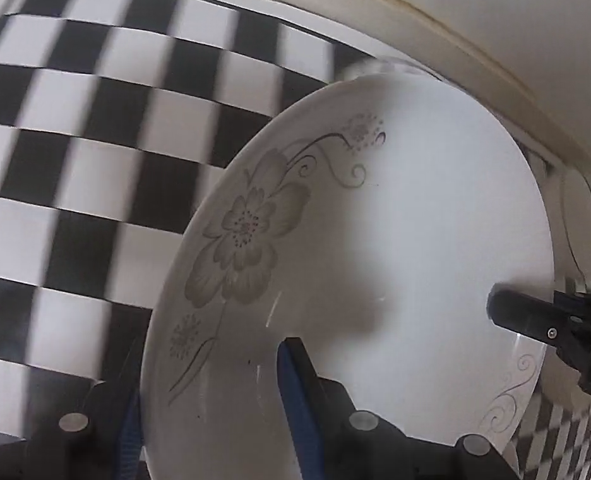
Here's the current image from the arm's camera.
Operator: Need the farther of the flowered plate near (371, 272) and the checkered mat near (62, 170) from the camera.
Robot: The checkered mat.
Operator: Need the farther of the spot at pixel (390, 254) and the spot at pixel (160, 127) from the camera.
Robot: The spot at pixel (160, 127).
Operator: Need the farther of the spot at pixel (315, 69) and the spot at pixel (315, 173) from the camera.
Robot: The spot at pixel (315, 69).
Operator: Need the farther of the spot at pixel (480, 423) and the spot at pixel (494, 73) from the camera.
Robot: The spot at pixel (494, 73).
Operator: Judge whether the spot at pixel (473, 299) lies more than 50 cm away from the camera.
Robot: No.
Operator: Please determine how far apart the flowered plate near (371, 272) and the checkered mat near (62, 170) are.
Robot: 19.4 cm.
